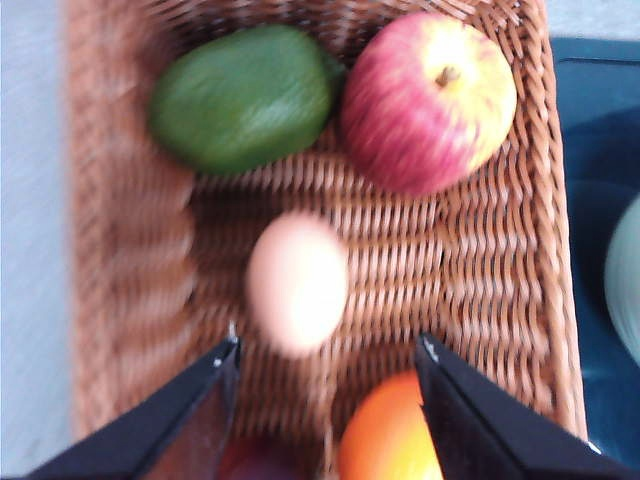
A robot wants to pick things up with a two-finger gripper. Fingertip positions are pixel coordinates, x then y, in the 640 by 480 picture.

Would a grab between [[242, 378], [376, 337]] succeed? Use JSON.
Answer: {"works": false, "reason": "slips"}

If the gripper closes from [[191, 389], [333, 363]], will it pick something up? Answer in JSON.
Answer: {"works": false, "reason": "slips"}

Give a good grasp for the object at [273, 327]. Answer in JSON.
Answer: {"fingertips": [[223, 298], [358, 263]]}

